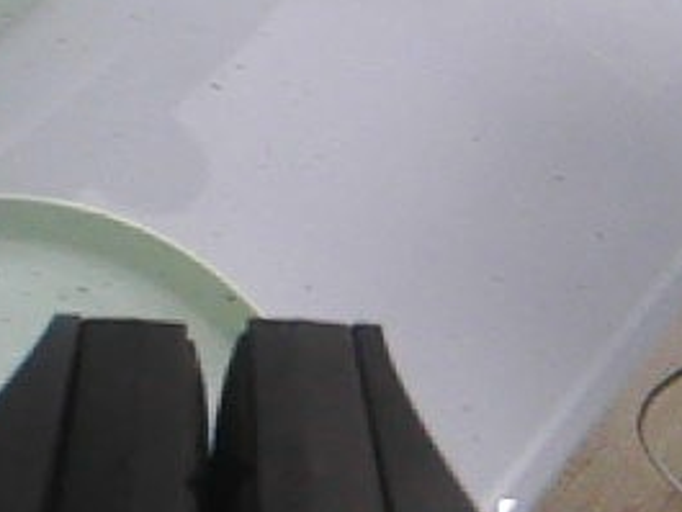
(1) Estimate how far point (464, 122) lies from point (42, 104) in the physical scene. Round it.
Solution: 5 inches
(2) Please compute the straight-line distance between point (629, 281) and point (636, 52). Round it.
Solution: 3 inches
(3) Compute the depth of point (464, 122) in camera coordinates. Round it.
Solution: 15 inches
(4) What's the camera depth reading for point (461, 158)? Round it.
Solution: 15 inches
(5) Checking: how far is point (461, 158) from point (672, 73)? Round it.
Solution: 3 inches
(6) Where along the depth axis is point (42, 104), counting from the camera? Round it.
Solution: 14 inches
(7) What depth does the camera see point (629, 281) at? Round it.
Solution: 15 inches
